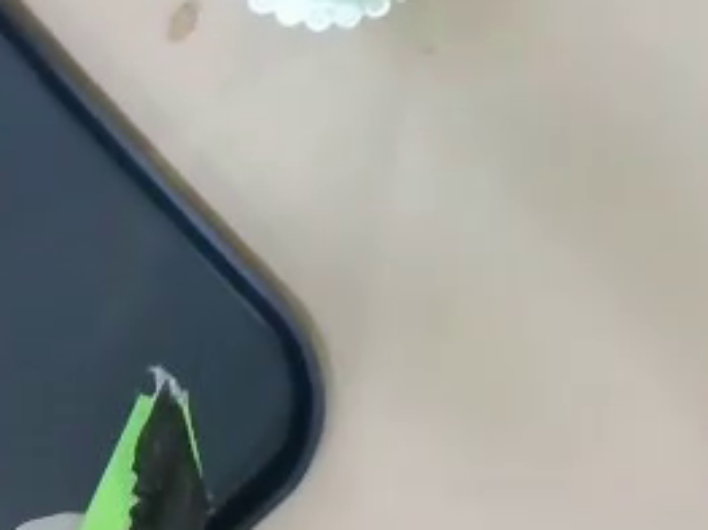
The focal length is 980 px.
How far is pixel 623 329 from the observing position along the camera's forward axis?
36.9 centimetres

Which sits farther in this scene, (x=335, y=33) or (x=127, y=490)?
(x=335, y=33)

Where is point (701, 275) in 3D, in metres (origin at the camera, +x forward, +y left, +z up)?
(0.363, -0.134, -0.006)

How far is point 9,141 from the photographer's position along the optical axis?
1.249ft

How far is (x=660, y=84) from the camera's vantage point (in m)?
0.35

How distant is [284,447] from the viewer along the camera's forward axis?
15.10 inches

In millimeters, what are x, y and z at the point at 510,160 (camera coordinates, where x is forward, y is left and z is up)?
(365, -59, 39)

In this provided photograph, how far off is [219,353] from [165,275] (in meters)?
0.04

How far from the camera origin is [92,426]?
39.4 cm

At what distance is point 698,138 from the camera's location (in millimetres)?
356

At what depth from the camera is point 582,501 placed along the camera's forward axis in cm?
38.1

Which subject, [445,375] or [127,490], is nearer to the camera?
[127,490]

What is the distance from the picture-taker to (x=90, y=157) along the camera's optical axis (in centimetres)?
37.7

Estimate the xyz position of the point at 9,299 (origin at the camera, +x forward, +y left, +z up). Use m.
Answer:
(0.391, 0.143, -0.017)

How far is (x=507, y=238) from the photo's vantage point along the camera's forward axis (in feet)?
1.21

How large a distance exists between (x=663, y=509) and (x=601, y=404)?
0.05m

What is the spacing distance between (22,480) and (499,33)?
0.891 feet

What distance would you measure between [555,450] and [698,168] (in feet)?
0.41

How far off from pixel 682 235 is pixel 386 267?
115 millimetres

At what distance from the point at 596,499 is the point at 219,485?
0.497ft
